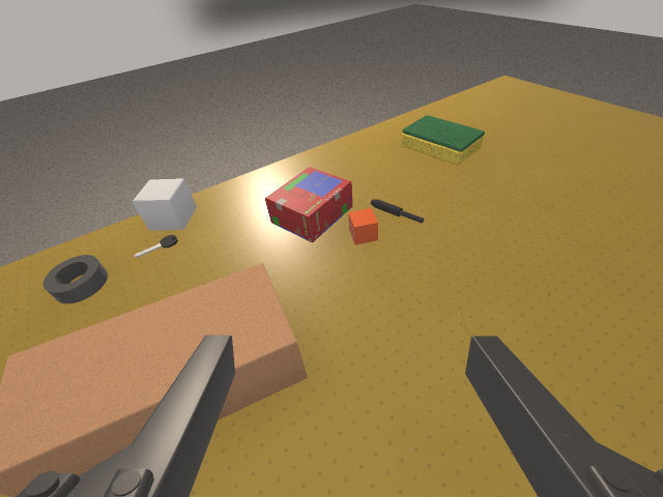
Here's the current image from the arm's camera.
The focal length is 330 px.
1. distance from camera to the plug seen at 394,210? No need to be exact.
Roughly 404 millimeters
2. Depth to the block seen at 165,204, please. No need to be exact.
Roughly 394 millimeters
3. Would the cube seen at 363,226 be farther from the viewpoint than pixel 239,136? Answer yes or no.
No
